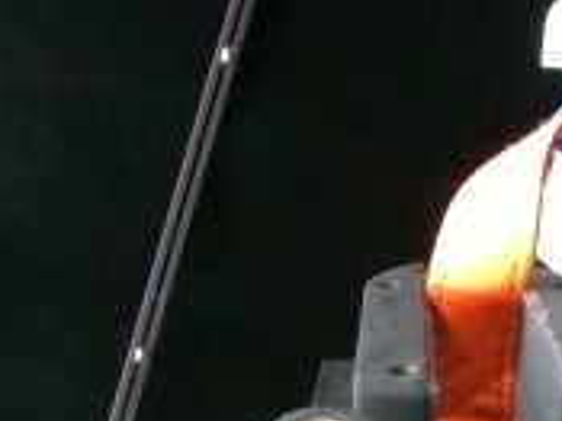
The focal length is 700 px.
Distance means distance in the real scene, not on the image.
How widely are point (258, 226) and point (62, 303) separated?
0.344 m

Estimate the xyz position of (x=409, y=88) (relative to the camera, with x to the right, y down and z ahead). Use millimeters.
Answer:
(244, -228, 1312)

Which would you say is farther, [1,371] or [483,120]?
[483,120]

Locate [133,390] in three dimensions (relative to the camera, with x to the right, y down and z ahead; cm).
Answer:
(-24.2, 30.4, 121.1)

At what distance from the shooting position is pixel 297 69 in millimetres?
1282

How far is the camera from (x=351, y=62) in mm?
1298

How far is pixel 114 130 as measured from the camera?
4.052ft

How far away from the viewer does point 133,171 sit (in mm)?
1236

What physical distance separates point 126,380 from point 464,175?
71.2cm

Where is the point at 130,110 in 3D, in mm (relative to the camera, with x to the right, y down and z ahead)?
(-240, -161, 1239)

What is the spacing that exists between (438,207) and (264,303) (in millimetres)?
373

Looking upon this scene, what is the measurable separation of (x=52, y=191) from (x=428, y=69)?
2.265 feet

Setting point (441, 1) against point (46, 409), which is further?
point (441, 1)

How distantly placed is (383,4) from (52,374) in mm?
865

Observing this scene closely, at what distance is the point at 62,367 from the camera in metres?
1.219

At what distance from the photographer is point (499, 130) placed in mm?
1334

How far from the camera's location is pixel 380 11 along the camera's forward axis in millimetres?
1310

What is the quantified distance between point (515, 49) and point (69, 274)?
3.001ft

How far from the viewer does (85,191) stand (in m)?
1.228

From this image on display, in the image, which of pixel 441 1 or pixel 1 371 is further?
pixel 441 1

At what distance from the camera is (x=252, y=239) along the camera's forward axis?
1262 millimetres
